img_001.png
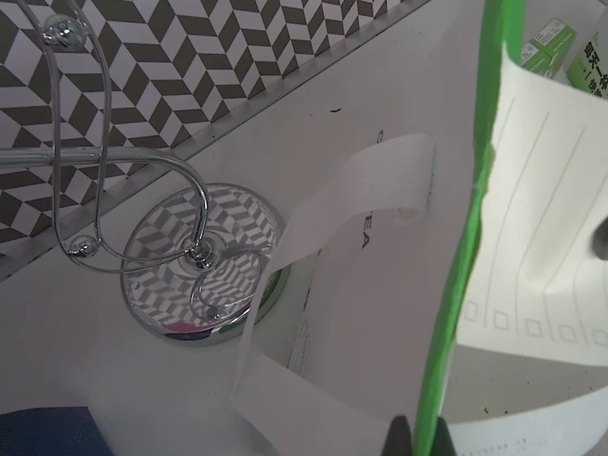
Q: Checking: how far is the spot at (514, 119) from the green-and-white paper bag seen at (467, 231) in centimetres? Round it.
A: 3 cm
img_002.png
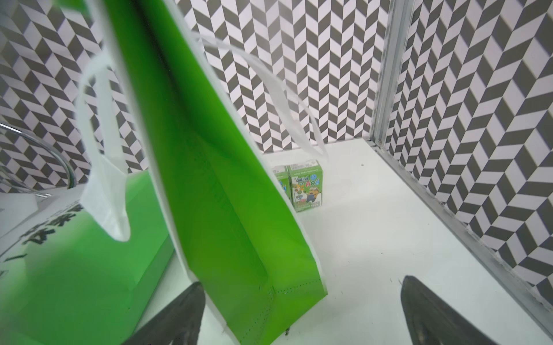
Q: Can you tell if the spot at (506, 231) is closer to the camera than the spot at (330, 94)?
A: yep
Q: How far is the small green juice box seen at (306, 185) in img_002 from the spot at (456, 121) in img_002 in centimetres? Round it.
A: 25 cm
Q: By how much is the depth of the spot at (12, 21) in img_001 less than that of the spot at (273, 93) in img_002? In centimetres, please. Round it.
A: 8 cm
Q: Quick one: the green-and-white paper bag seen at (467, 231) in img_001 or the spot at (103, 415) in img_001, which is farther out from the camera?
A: the spot at (103, 415) in img_001
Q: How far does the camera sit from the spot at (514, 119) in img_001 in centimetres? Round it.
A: 9 cm
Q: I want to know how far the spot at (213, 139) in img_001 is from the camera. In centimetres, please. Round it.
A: 47 cm
